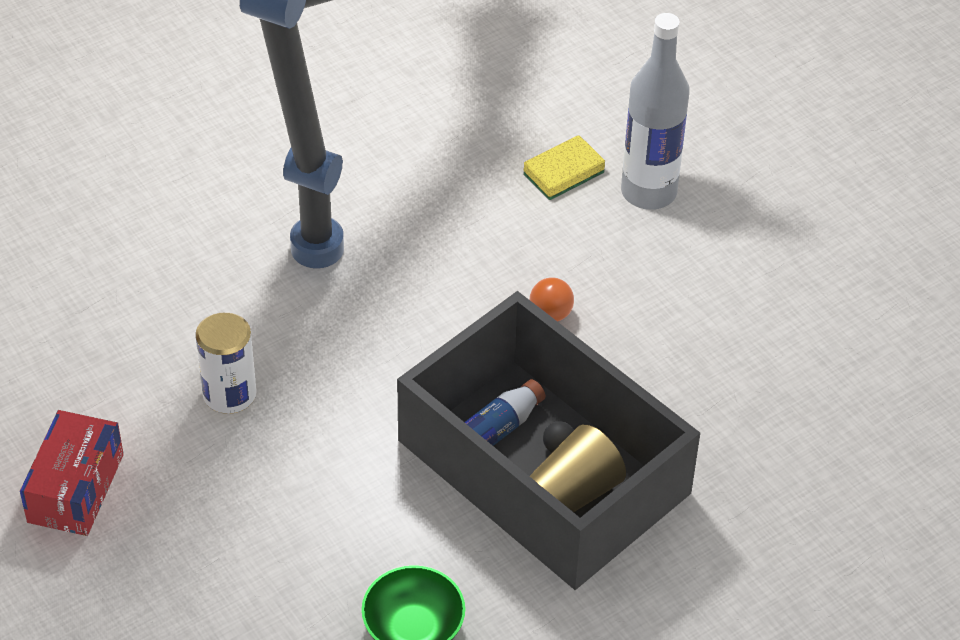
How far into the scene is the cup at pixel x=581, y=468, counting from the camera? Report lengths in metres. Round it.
2.6 metres
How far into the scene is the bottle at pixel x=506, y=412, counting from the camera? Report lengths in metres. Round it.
2.7 metres
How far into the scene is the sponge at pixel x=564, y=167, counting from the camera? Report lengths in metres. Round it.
3.0 metres
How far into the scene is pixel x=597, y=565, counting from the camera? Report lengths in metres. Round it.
2.6 metres
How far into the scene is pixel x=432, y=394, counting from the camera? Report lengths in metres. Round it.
2.7 metres
